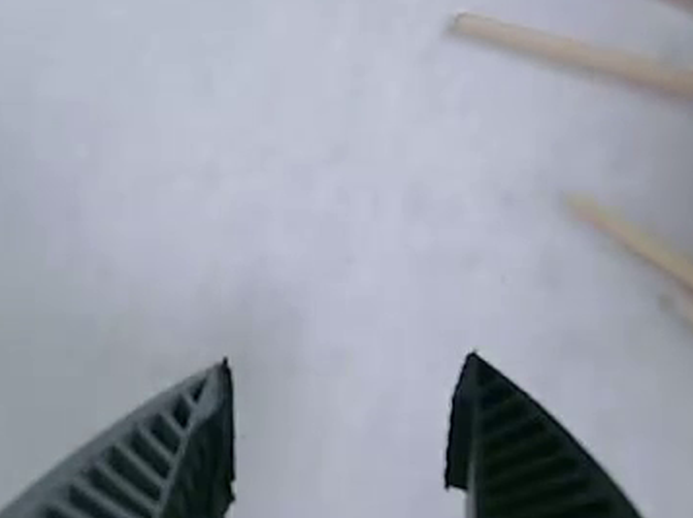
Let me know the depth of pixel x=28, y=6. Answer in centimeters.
~24.8 cm.
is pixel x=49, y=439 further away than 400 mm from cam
No.
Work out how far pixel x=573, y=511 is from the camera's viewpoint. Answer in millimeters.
~102 mm.
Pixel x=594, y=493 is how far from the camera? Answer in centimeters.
~10.5 cm.
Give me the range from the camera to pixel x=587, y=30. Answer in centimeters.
~22.9 cm.
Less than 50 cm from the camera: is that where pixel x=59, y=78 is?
Yes.
